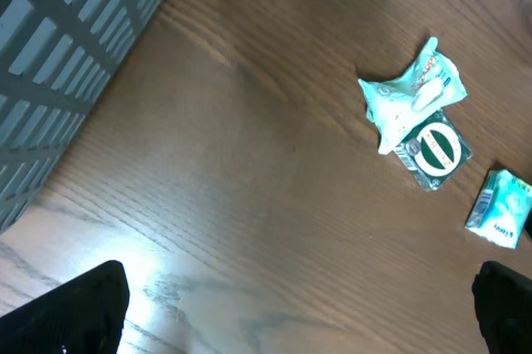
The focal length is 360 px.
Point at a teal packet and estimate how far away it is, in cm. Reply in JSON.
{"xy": [508, 195], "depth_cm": 39.4}
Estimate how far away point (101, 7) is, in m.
0.211
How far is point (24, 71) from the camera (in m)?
0.173
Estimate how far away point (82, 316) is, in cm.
8.0
